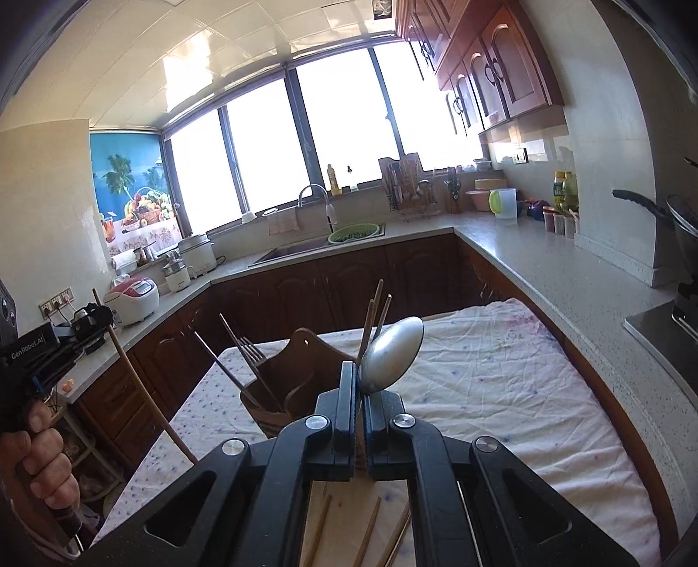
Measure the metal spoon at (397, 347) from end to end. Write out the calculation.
True size: about 3.6 cm
Endpoints: (358, 386), (423, 322)
Apparent size = sqrt((423 - 358)^2 + (386 - 322)^2) = 91 px
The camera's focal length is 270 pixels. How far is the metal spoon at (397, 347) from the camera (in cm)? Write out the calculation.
Depth = focal length * true size / apparent size = 270 * 3.6 / 91 = 10.7 cm
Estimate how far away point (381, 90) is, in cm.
154.6
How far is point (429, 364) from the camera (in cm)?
45.6
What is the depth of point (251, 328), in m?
1.58
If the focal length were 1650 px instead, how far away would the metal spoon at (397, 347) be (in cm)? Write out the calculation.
Depth = focal length * true size / apparent size = 1650 * 3.6 / 91 = 65.3 cm
